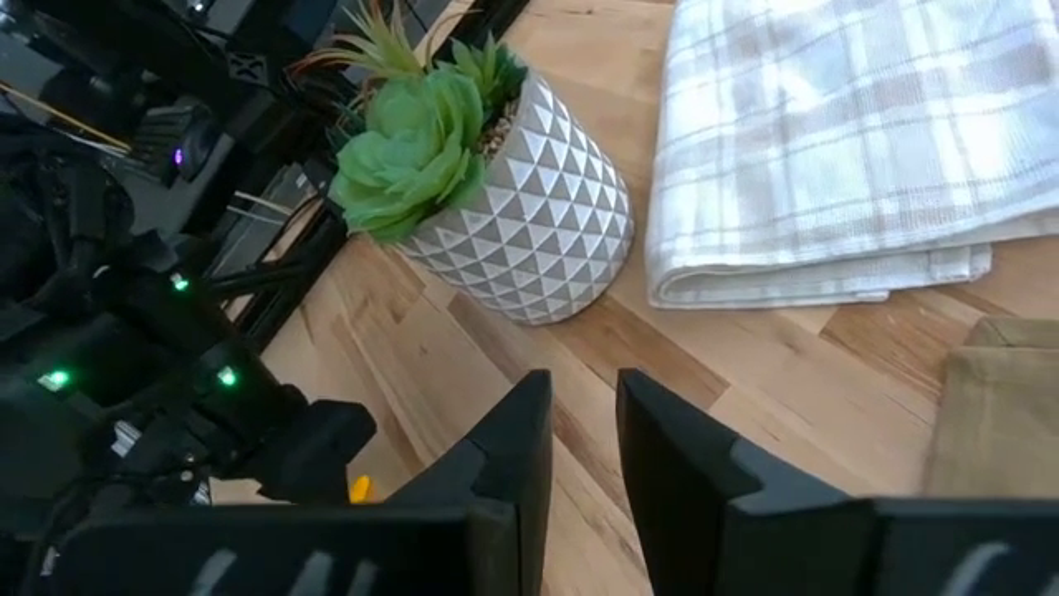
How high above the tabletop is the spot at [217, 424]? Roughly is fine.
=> Its height is 6 in.
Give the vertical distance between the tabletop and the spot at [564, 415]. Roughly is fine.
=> It's 0 in up.
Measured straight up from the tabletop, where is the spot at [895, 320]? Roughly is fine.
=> Its height is 0 in.
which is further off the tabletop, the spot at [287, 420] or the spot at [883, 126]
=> It's the spot at [287, 420].
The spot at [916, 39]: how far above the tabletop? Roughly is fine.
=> It's 1 in up.
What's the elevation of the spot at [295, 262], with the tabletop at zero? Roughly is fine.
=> Its height is 1 in.
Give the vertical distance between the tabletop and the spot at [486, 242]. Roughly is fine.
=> It's 4 in up.
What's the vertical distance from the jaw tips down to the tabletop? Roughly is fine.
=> I'd estimate 7 in.
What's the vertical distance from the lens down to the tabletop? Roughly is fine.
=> It's 11 in up.
